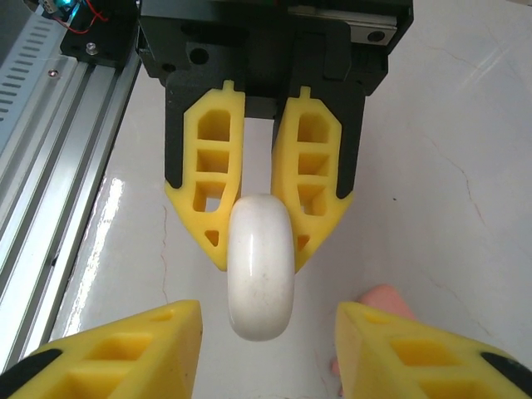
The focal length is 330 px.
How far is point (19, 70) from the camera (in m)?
0.349
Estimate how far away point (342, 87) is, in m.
0.107
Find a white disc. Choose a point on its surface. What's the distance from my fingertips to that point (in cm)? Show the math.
Where the fingertips would meet: at (269, 316), depth ≈ 9.4 cm
White disc: at (261, 241), depth ≈ 9.3 cm
Forward = object depth − fingertip depth = 9.3 − 9.4 = -0.1 cm
Right of the fingertips ≈ -0.2 cm
Down from the fingertips ≈ -2.2 cm
Straight-line distance = √(forward² + right² + down²) = √((-0.1)² + (-0.2)² + (-2.2)²) = 2.2 cm
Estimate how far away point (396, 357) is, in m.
0.062
